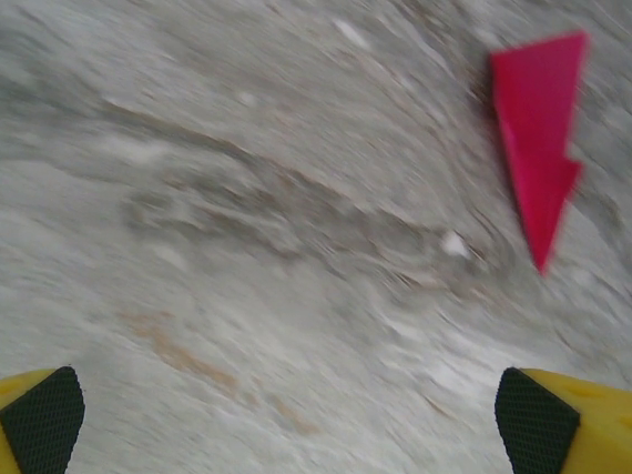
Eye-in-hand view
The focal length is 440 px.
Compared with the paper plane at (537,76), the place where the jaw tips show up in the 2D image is lower.
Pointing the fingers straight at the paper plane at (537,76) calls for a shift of 19.8 cm to the right and 3.4 cm up.
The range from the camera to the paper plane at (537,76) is 34.3 cm.
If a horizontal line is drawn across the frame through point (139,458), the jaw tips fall above it.
